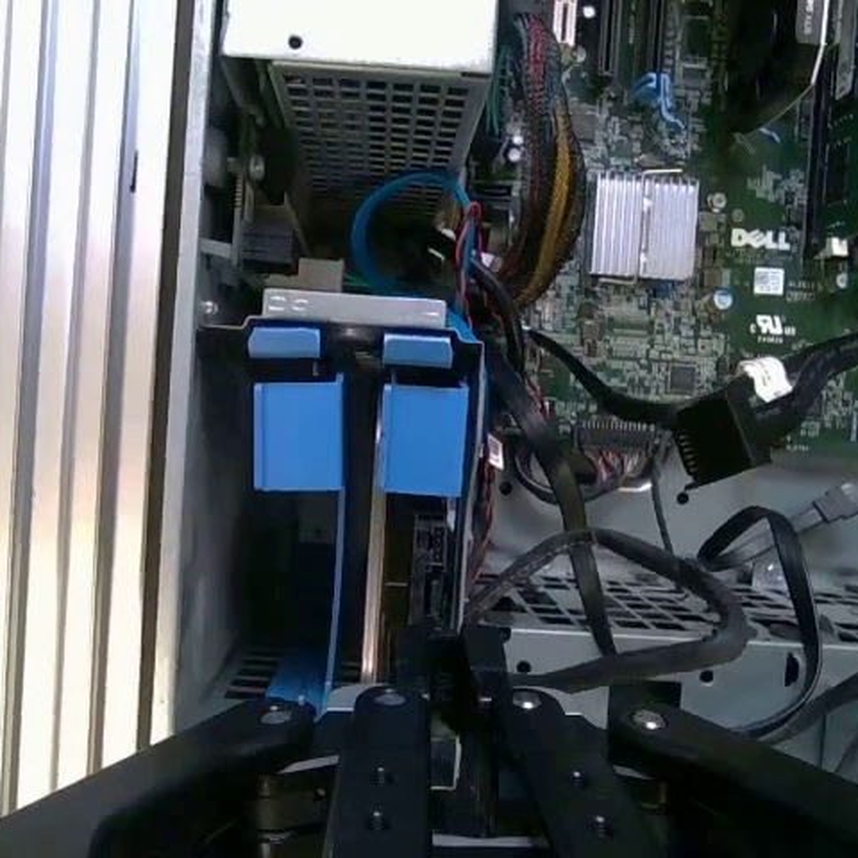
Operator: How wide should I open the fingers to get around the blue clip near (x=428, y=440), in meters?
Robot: about 0.019 meters
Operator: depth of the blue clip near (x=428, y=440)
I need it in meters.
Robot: about 0.171 meters
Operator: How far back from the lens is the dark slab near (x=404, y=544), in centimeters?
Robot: about 17.7 centimeters
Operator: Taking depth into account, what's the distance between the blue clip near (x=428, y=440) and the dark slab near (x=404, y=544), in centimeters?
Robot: about 2.7 centimeters
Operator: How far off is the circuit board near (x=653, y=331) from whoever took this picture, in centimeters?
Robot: about 30.6 centimeters
